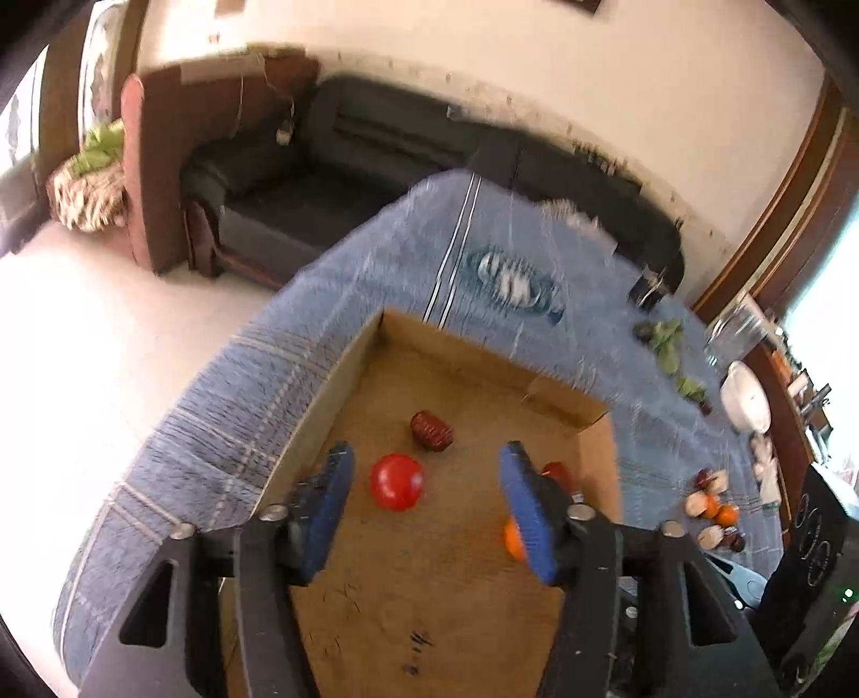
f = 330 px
Operator: In the camera's frame, what displacement brings the red tomato at <396, 481> to where the open cardboard box at <333, 387> is? Give left/right, up/down and forward/back. Round it.
Robot: 2 inches to the left, then 2 inches up, then 1 inch forward
Operator: Is the wrinkled dark date over 0.56 inches wide? Write 1 for yes and 0 for no.
Robot: 1
